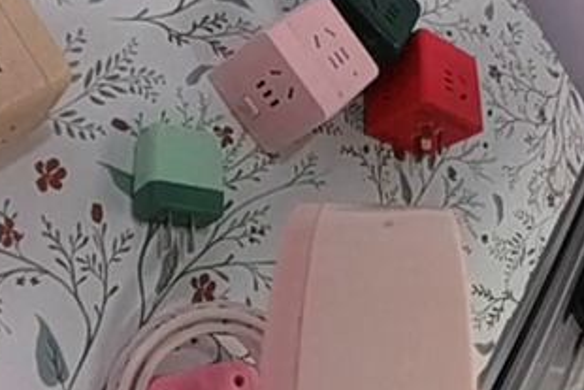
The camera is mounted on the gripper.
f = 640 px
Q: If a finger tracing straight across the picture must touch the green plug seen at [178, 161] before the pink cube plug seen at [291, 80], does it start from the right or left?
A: left
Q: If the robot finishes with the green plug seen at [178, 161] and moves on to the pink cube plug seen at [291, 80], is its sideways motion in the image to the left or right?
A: right
